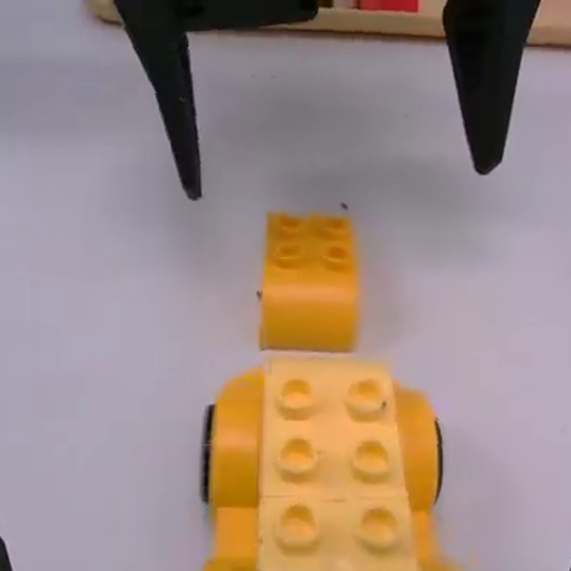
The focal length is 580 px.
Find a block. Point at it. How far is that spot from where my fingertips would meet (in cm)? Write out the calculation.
Where the fingertips would meet: pixel (293, 567), depth: about 9.5 cm
Block: pixel (311, 266), depth: about 19.0 cm
Ahead = object depth - fingertip depth = 19.0 - 9.5 = 9.5 cm
Right of the fingertips: about 0.7 cm
Down from the fingertips: about -6.5 cm
Straight-line distance = sqrt(ahead^2 + right^2 + down^2) = sqrt(9.5^2 + 0.7^2 + (-6.5)^2) = 11.5 cm
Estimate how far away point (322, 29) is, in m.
0.373
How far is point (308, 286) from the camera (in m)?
0.185
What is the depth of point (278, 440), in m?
0.126
